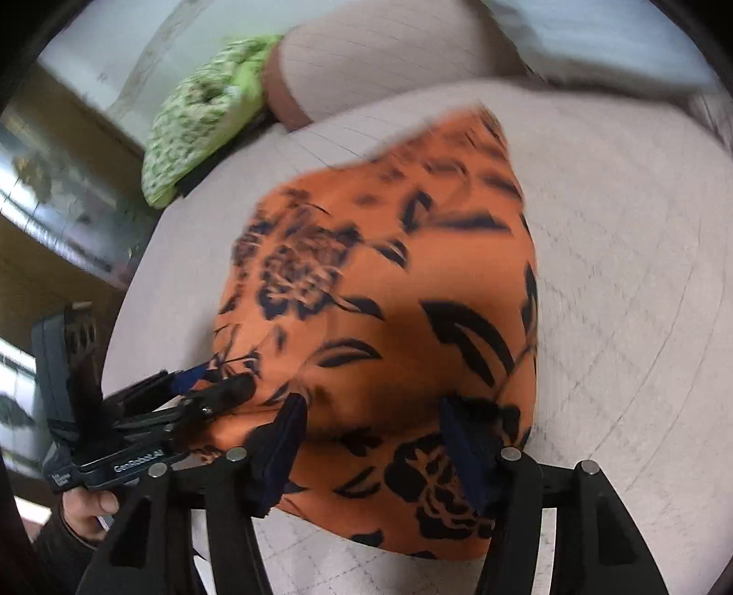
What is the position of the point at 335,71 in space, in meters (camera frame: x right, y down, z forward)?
(-0.055, -0.396, 0.376)

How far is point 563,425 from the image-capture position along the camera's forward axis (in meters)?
0.12

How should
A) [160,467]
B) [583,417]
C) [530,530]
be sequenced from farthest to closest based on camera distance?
[583,417] > [160,467] > [530,530]

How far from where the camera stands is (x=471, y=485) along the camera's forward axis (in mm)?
68

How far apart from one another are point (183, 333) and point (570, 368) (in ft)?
1.50

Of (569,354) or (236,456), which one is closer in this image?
(236,456)

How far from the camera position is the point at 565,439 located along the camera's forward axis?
11.3 centimetres

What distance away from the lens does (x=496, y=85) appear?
1.065ft

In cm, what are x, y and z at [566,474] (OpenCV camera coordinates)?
(6.3, 5.4, 5.9)

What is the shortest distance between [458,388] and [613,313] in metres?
0.12

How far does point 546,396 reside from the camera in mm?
130

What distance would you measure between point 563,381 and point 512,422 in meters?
0.06

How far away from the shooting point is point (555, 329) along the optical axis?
144 millimetres

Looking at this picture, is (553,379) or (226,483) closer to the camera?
(226,483)

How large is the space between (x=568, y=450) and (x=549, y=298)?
0.313 ft

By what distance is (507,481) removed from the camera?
0.06m

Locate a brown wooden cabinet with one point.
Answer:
(34,268)

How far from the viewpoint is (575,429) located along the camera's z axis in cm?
11.2
